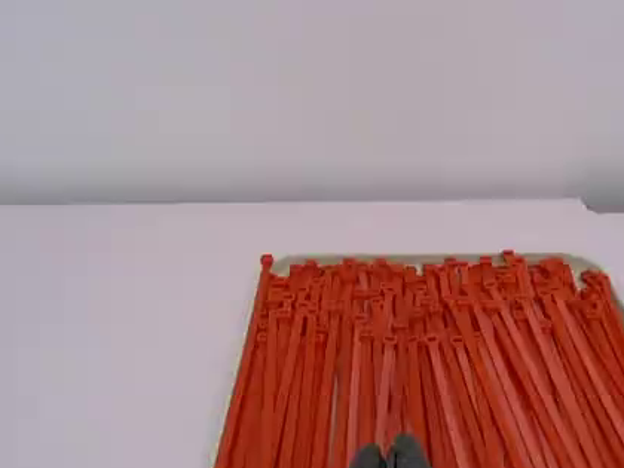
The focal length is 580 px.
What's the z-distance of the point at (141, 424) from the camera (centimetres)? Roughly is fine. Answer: 34 centimetres
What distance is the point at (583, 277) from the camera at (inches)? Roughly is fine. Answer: 17 inches
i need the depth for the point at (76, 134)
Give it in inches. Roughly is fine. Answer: 23 inches
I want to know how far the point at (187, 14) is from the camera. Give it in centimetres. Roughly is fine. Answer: 52 centimetres
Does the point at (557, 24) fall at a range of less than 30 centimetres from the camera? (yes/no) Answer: no
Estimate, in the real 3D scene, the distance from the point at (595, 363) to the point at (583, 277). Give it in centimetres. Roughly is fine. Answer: 10 centimetres
